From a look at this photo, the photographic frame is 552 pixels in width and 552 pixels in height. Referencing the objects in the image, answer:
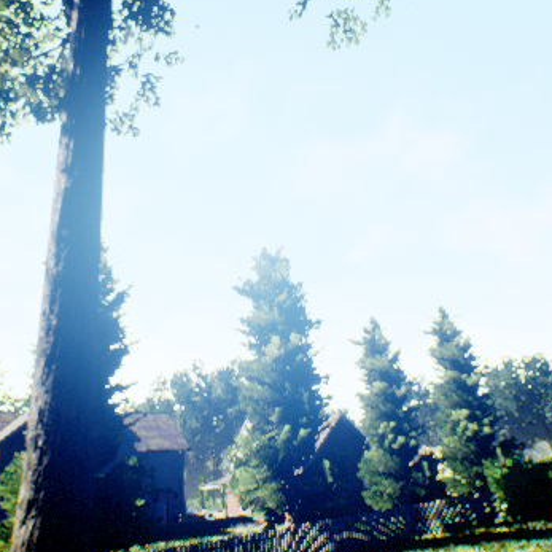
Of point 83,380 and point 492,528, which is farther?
point 492,528

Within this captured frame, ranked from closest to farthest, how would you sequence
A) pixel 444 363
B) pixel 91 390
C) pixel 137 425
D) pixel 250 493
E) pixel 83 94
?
1. pixel 91 390
2. pixel 83 94
3. pixel 250 493
4. pixel 444 363
5. pixel 137 425

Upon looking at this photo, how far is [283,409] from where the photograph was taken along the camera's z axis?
959 inches

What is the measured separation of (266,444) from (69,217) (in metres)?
19.4

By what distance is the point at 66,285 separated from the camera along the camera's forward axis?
5.36 metres

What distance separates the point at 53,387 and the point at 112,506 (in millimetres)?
14143

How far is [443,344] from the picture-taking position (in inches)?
1420

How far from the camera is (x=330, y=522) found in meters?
21.4

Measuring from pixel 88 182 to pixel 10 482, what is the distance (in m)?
15.2

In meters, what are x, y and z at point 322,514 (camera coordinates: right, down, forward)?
(1.91, 9.91, 22.93)

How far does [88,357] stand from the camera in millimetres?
5315

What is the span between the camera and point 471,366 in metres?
34.0

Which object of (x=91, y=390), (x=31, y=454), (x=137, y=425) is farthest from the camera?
(x=137, y=425)

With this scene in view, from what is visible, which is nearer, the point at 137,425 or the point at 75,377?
the point at 75,377

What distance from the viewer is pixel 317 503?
22.2 m

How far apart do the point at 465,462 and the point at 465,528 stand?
7436 millimetres

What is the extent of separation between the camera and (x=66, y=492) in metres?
4.82

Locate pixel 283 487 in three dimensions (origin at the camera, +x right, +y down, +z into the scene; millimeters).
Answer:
(308, 9054, 23468)

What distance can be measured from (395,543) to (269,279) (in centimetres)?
1284

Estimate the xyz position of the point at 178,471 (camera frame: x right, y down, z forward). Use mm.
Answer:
(-10180, 19943, 55485)

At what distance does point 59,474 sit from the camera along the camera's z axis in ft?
15.8

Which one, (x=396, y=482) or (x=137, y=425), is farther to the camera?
(x=137, y=425)

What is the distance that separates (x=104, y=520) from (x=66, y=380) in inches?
556
